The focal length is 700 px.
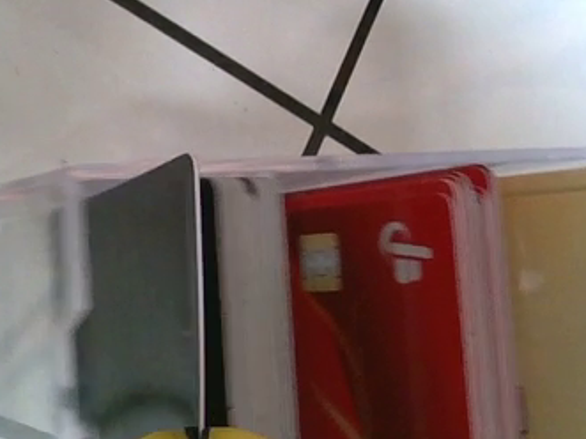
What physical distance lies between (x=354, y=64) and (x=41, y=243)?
97 millimetres

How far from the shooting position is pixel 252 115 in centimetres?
17.8

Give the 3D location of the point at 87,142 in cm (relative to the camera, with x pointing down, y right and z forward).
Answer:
(-1.8, -4.8, 15.7)

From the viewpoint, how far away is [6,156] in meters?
0.148

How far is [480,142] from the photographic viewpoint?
0.213m

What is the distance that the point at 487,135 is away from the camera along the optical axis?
21.4cm

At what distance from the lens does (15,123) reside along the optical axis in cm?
15.0

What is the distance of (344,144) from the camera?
190 millimetres

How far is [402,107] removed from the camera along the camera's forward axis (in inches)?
7.89

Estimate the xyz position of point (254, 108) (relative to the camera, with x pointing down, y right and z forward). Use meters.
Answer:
(-0.028, -0.010, 0.178)

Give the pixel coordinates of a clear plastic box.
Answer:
(18, 312)

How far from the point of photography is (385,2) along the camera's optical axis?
0.658 feet

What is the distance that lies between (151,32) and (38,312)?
0.072m

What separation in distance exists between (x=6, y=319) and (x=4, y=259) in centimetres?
1.3

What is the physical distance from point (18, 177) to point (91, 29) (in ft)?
0.130
